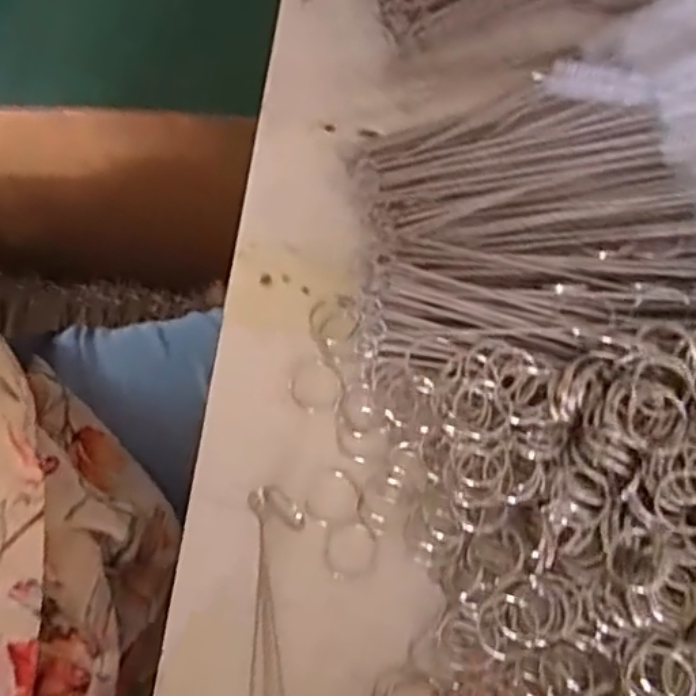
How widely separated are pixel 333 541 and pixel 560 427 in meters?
0.110

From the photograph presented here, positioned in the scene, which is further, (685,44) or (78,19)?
(78,19)

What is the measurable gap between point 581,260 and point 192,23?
4.090 ft

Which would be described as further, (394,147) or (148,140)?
(148,140)

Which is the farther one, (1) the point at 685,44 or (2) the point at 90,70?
(2) the point at 90,70

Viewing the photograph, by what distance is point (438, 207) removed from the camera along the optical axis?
1.254ft

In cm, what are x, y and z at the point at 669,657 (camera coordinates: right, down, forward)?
(12.3, 11.9, 30.2)

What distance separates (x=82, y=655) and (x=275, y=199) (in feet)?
0.759

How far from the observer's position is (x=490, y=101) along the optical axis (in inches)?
16.39

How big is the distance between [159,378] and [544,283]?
219 mm

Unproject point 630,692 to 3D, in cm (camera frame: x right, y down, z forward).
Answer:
(11.0, 13.5, 30.6)

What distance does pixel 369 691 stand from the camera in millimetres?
325

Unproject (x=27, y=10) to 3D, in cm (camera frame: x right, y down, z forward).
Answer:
(-55.1, -57.7, 135.9)

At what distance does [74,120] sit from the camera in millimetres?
764

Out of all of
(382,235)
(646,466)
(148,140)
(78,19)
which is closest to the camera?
(646,466)

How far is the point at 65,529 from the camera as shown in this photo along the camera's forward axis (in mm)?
327

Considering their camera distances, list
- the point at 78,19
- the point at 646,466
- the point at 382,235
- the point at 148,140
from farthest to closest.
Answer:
1. the point at 78,19
2. the point at 148,140
3. the point at 382,235
4. the point at 646,466

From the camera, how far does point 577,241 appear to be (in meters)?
0.366

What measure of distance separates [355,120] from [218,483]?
0.205m

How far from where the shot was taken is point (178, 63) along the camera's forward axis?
1.434 metres

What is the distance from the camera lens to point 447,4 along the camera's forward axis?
1.387 feet

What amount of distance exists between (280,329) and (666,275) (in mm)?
175

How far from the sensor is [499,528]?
33.6 centimetres
